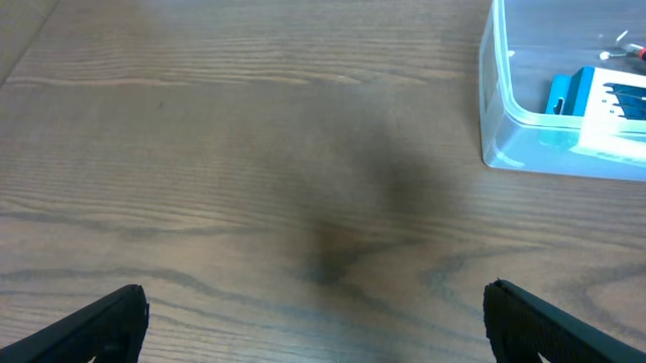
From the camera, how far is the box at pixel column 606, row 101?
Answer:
0.305 metres.
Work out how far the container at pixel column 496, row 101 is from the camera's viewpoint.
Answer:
0.265 metres.
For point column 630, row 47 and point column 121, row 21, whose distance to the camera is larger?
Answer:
Point column 121, row 21.
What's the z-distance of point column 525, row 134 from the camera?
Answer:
0.245 metres.
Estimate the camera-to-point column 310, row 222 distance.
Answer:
0.319 metres.
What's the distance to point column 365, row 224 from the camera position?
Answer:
0.311 metres.
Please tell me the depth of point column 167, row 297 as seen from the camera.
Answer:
0.307 metres.
